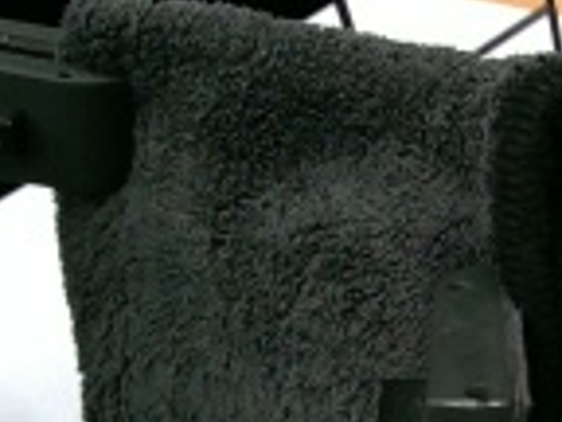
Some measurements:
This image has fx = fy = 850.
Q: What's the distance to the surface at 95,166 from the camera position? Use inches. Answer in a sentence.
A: The camera is separated from the surface at 95,166 by 7.0 in.
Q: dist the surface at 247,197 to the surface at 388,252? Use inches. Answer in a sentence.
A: The vector from the surface at 247,197 to the surface at 388,252 has a length of 1.5 in.
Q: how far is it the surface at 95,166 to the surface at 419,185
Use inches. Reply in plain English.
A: Straight-line distance, the surface at 95,166 to the surface at 419,185: 3.3 in.
